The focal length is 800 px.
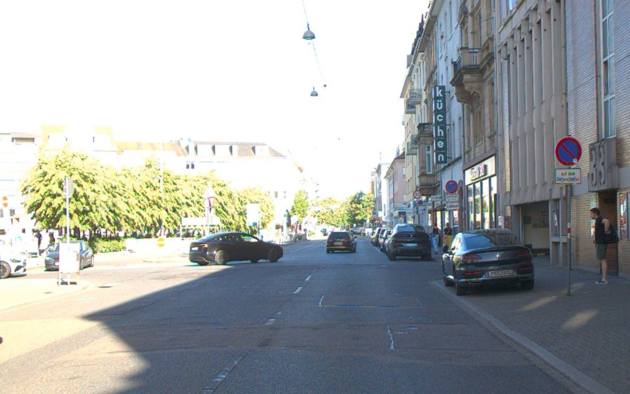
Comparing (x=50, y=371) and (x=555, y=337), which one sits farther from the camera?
(x=555, y=337)

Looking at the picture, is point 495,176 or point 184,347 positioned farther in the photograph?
point 495,176

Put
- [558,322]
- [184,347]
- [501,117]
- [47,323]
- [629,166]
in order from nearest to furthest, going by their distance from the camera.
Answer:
[184,347], [558,322], [47,323], [629,166], [501,117]

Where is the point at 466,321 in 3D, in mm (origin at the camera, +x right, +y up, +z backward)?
(2625, -2052, -13598)

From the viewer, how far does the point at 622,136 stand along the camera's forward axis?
18745 mm

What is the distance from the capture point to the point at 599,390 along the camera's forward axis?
7568mm

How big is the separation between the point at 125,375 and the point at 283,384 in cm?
192

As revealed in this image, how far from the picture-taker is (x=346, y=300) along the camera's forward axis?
17267 mm

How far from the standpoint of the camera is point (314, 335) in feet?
37.9

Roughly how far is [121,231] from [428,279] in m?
51.6

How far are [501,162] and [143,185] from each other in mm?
47247

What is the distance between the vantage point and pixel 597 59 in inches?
815

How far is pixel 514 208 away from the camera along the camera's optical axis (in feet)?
106

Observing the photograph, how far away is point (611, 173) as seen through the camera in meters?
19.0

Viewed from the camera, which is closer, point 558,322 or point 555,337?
point 555,337

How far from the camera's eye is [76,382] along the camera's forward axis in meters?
8.71

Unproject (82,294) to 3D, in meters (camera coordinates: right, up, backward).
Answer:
(-6.49, -2.62, -22.79)

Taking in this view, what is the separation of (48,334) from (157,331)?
2132 millimetres

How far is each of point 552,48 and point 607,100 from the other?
5.65 metres

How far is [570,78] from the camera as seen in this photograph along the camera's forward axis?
23128 mm

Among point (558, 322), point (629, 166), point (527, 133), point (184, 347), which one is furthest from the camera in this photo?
point (527, 133)

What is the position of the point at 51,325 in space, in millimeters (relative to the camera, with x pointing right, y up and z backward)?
(-4881, -2284, -15145)

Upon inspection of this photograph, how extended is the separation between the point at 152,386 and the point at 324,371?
1853 mm
